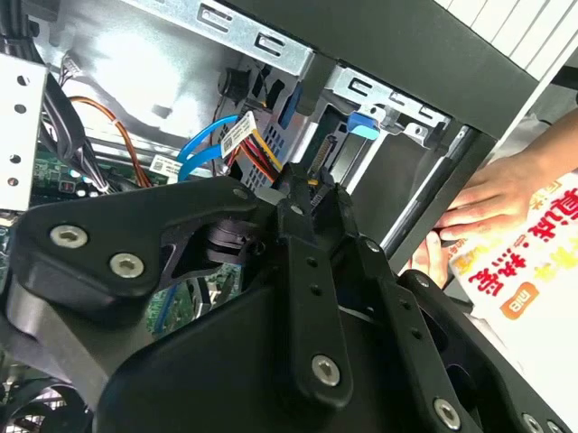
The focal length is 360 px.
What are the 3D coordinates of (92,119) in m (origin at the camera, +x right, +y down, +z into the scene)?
(-0.149, -0.073, 0.271)

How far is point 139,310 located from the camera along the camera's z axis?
0.222ft

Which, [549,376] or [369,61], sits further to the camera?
[549,376]

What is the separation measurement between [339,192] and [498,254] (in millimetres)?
652

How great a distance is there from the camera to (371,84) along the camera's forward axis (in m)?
0.159

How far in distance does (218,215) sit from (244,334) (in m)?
0.039

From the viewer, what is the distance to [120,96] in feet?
0.910

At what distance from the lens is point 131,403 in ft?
0.168

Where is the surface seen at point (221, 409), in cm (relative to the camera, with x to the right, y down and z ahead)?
(-1.0, 3.1, 5.7)

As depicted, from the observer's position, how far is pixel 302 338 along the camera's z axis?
66 mm

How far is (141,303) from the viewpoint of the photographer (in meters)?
0.066

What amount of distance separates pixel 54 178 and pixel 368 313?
0.281 m

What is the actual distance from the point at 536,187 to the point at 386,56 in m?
0.438

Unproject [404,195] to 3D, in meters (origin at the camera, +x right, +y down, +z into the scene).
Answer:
(0.075, -0.013, 0.231)

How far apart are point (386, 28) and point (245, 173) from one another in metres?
0.134

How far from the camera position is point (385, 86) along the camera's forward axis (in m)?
0.162

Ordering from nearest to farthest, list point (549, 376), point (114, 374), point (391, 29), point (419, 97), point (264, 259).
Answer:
point (114, 374) → point (264, 259) → point (391, 29) → point (419, 97) → point (549, 376)

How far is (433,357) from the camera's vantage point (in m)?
0.078

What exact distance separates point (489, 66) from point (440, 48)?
1.36 inches

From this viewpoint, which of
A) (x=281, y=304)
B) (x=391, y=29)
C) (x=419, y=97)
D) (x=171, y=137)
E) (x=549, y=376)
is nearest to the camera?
(x=281, y=304)

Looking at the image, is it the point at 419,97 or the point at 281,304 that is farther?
the point at 419,97

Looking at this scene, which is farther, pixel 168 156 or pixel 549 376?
pixel 549 376

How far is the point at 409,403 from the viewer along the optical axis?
0.219ft
